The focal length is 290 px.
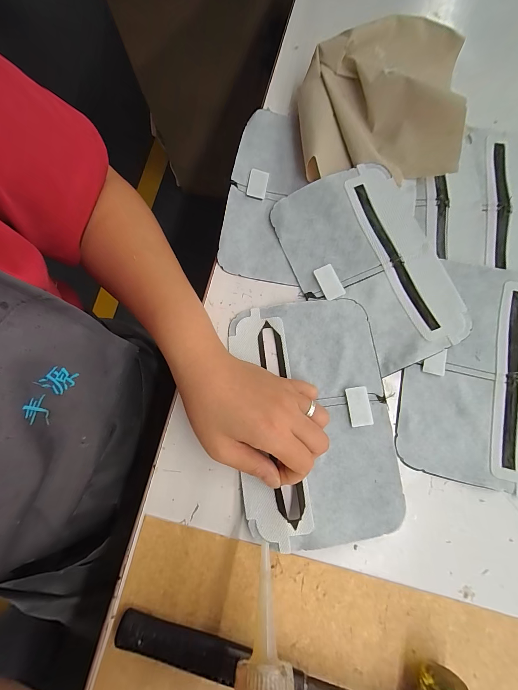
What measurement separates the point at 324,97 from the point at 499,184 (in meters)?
0.198

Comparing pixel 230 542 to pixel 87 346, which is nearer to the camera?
pixel 87 346

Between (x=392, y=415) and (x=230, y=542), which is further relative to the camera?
(x=392, y=415)

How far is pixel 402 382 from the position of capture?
0.252 metres

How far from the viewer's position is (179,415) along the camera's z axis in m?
0.243

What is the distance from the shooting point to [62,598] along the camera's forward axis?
34.0 cm

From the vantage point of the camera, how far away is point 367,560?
8.80 inches

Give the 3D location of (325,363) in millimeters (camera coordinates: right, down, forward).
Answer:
(60, 17, 257)

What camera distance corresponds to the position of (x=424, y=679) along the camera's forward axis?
0.654 ft

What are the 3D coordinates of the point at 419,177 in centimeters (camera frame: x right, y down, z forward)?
(16.3, -17.0, 29.0)

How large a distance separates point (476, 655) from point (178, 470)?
0.259 metres

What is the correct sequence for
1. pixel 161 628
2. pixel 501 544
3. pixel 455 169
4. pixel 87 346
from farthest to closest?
1. pixel 455 169
2. pixel 501 544
3. pixel 161 628
4. pixel 87 346

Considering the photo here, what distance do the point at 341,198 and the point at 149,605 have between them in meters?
0.385

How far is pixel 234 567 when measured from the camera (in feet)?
0.728

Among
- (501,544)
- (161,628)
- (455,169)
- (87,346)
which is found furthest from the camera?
(455,169)

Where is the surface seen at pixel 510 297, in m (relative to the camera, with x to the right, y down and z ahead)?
(0.234, -0.045, 0.266)

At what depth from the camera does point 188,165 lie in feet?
3.147

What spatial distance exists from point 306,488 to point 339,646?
112mm

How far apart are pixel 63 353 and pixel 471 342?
1.050ft

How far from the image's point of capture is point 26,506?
176mm

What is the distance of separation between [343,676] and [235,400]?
21.5cm

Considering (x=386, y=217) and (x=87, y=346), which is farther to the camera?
(x=386, y=217)

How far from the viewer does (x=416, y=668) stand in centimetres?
20.7
